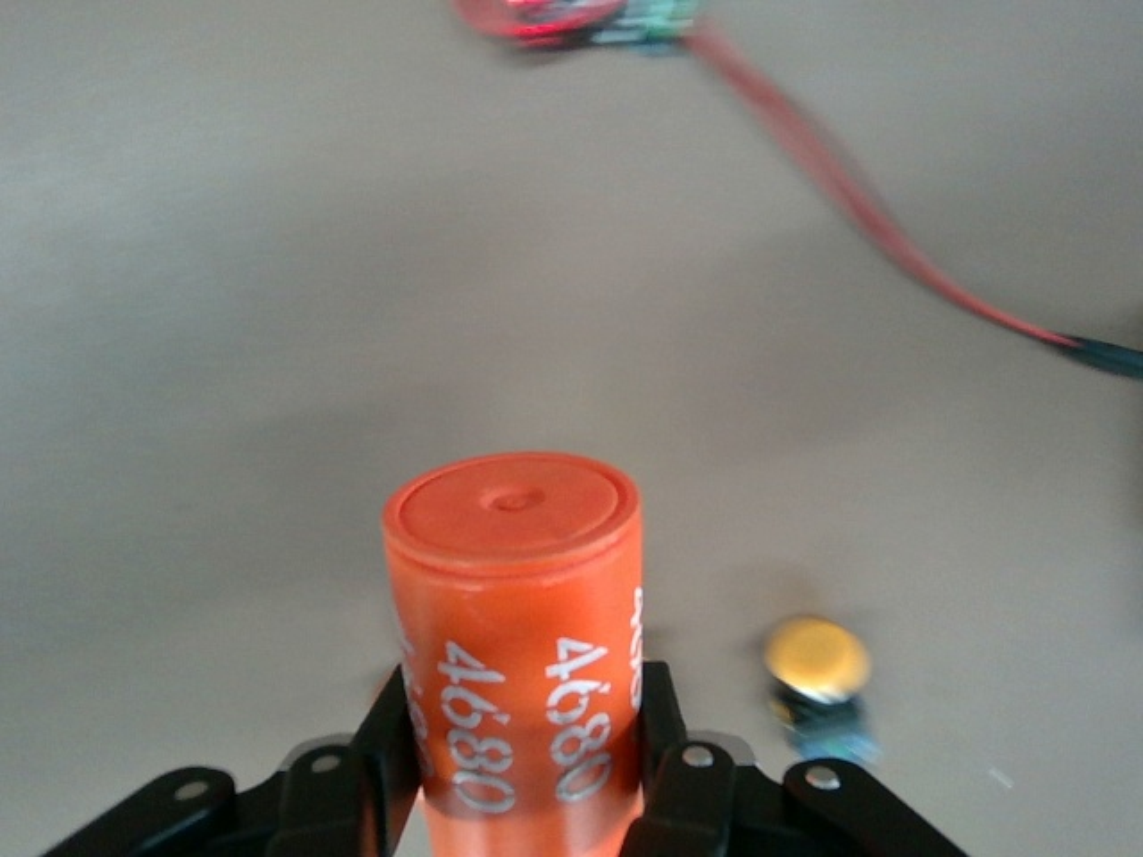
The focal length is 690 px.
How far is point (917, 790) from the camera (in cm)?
39.2
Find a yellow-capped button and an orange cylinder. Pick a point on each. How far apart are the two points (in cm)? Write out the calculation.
Yellow-capped button: pixel (815, 656), depth: about 31.1 cm
Orange cylinder: pixel (513, 549), depth: about 10.7 cm
Offset across the image: about 14.3 cm
Depth offset = 31.1 - 10.7 = 20.4 cm
Distance = sqrt(offset across the image^2 + depth offset^2) = sqrt(14.3^2 + 20.4^2) = 24.9 cm
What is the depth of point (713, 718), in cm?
35.5
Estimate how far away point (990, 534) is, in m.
0.312
